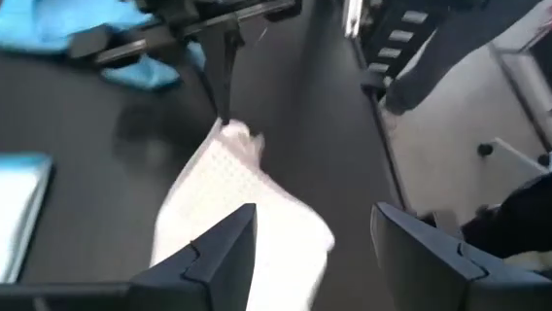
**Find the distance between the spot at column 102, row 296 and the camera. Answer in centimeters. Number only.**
3.6

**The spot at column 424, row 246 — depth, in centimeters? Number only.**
7.1

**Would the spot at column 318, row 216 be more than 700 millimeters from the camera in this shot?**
No.

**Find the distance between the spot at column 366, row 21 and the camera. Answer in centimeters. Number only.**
55.8

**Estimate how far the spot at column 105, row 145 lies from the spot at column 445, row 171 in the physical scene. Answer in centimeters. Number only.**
150.8

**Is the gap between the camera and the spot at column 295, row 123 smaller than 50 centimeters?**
Yes.

